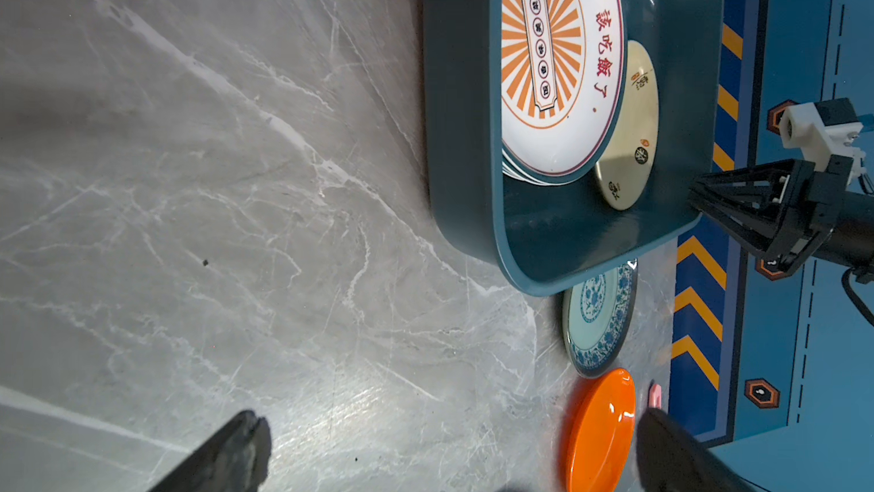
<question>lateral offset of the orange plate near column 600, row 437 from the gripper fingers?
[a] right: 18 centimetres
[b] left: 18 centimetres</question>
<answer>a</answer>
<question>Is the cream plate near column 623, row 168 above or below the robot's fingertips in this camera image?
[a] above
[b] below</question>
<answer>a</answer>
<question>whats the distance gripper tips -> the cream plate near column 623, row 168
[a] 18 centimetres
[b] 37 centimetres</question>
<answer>b</answer>
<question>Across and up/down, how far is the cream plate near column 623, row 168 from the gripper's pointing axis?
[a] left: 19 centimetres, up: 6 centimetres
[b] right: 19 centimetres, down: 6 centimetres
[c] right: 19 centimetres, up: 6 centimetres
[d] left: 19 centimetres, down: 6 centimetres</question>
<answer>b</answer>
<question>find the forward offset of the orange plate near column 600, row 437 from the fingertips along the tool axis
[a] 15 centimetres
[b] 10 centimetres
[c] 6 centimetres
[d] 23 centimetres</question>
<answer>d</answer>
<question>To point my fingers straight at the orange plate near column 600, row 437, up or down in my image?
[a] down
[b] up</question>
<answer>a</answer>
